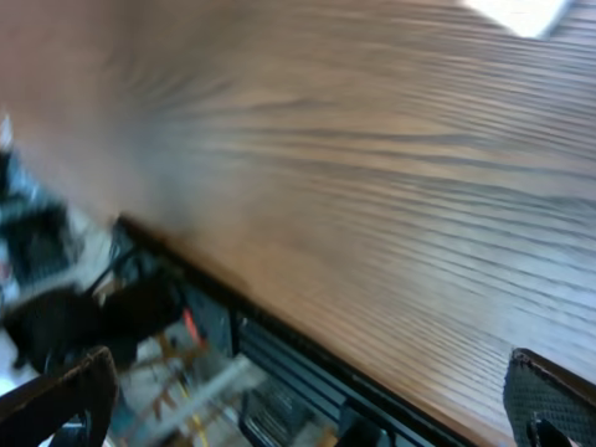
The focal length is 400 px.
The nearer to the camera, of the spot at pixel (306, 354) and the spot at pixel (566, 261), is the spot at pixel (566, 261).
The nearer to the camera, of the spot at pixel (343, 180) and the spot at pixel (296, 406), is the spot at pixel (343, 180).
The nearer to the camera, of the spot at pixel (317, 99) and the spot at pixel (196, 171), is the spot at pixel (317, 99).
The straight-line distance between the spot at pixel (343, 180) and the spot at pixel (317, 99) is 5.3 centimetres.
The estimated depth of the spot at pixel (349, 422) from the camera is 31.6 centimetres.
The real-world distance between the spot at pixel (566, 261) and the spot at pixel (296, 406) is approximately 27.8 centimetres.
